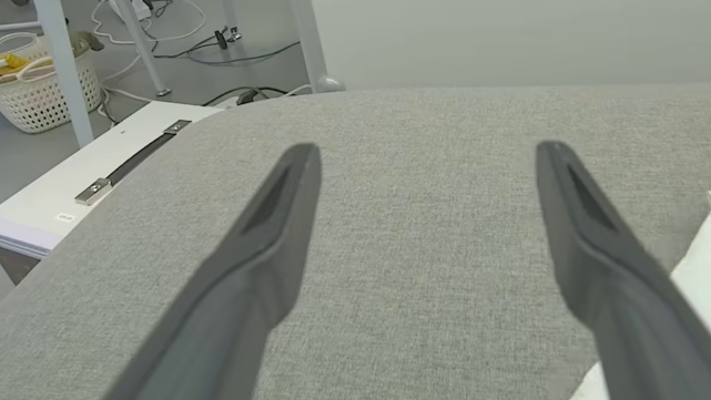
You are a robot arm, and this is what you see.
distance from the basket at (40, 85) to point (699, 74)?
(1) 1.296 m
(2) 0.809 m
1
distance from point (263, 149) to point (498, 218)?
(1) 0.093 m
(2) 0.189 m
2
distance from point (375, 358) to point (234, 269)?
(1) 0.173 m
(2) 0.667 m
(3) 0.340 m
1
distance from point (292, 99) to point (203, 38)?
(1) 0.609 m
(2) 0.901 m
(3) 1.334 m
3
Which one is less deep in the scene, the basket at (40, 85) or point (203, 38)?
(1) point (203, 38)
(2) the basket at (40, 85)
2
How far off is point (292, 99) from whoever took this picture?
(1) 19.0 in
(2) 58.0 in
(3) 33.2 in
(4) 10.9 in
1
